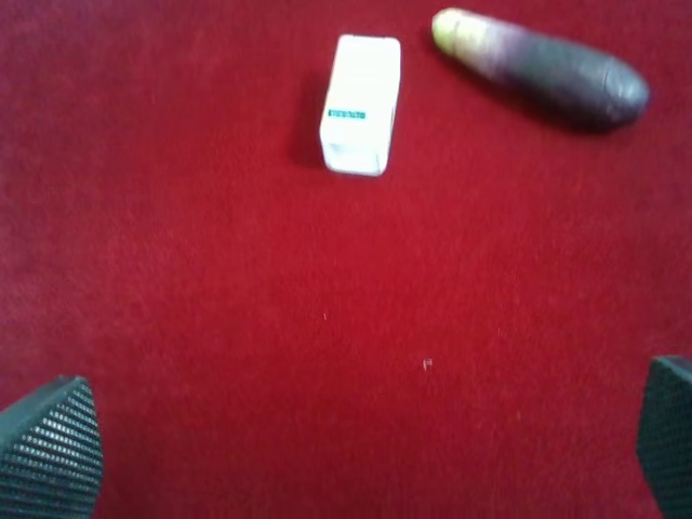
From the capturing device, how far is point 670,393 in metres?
0.109

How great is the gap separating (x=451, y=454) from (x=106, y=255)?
241 mm

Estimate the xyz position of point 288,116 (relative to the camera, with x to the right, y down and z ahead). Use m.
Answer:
(-0.043, -0.101, 0.459)

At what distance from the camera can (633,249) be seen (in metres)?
0.402

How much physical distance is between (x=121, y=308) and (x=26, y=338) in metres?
0.057

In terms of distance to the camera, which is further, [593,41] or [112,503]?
[593,41]

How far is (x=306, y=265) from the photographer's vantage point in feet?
1.336

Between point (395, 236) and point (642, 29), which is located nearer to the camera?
point (395, 236)

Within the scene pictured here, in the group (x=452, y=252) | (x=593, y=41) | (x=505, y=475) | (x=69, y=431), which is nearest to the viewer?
(x=69, y=431)

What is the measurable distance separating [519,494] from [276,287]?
17.9cm

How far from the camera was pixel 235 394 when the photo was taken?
373 millimetres

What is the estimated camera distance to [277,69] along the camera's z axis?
18.81 inches

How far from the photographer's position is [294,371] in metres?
0.377

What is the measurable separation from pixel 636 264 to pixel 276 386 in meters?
0.225

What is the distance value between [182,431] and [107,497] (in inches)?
1.94

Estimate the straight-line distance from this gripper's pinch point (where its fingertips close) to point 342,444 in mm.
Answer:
248

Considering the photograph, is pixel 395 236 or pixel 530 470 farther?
pixel 395 236

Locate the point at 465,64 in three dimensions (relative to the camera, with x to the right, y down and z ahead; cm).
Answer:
(8.2, -14.0, 47.1)

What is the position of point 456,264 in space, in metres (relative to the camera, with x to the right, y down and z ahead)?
(0.065, 0.002, 0.402)

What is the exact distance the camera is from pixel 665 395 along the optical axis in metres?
0.111

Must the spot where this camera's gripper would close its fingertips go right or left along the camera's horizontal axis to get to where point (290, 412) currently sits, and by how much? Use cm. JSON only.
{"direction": "left", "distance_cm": 3.7}

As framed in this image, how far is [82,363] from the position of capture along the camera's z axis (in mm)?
386

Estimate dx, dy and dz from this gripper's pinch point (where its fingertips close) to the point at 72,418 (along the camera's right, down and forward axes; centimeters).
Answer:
(-4.9, -0.2, -1.1)

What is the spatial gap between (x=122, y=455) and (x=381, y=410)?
14.3 cm

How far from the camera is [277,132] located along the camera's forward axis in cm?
45.3

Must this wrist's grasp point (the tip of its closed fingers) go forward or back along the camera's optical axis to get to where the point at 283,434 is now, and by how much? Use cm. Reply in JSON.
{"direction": "forward", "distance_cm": 24.2}

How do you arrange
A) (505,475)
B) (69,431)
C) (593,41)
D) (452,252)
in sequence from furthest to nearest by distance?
(593,41) → (452,252) → (505,475) → (69,431)
